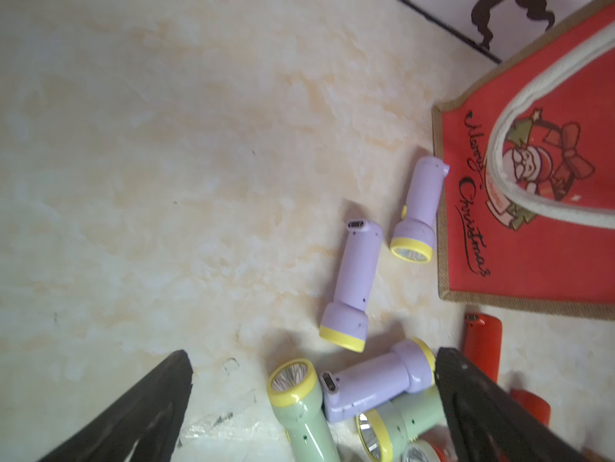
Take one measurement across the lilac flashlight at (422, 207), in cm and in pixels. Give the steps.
True size ≈ 12.1 cm
Opposite edges: (408, 260), (436, 157)
Size in pixels = √((436 - 408)² + (260 - 157)²) = 107 px
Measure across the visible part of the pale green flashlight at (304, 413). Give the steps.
True size ≈ 3.7 cm
Opposite edges: (278, 420), (321, 409)
Size in pixels = √((321 - 278)² + (420 - 409)²) = 44 px
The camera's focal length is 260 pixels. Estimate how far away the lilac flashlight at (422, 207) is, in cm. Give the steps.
Depth = focal length × true size / size in pixels = 260 × 12.1 / 107 = 29.4 cm
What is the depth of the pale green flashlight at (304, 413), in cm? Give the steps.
Depth = focal length × true size / size in pixels = 260 × 3.7 / 44 = 21.9 cm
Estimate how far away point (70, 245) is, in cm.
20.6
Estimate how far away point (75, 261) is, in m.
0.206
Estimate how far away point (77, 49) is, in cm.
22.4
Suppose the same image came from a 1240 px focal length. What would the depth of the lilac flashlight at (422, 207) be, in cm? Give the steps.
Depth = focal length × true size / size in pixels = 1240 × 12.1 / 107 = 140.2 cm
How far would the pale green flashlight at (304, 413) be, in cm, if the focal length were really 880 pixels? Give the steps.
Depth = focal length × true size / size in pixels = 880 × 3.7 / 44 = 74.0 cm
